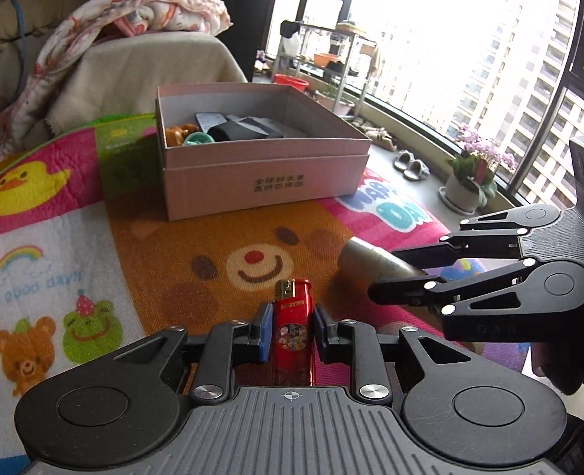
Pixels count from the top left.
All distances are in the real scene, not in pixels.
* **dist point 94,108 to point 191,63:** 17.6 centimeters
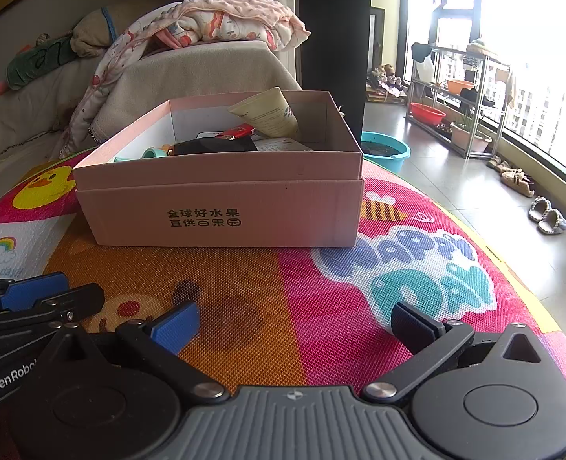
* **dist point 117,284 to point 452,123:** 229.8 centimeters
